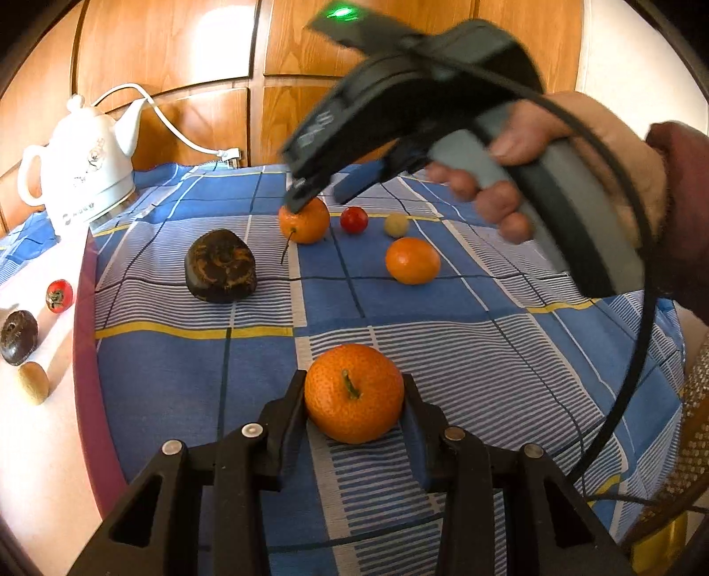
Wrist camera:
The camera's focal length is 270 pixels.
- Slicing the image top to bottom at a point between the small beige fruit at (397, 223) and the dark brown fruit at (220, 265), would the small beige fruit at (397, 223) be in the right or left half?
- right
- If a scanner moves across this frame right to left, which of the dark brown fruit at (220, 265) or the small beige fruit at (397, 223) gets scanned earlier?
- the small beige fruit
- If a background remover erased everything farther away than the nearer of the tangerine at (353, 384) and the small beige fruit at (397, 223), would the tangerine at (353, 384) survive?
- yes
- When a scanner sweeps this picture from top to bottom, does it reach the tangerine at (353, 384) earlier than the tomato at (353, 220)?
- no
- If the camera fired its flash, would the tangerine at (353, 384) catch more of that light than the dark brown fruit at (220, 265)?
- yes
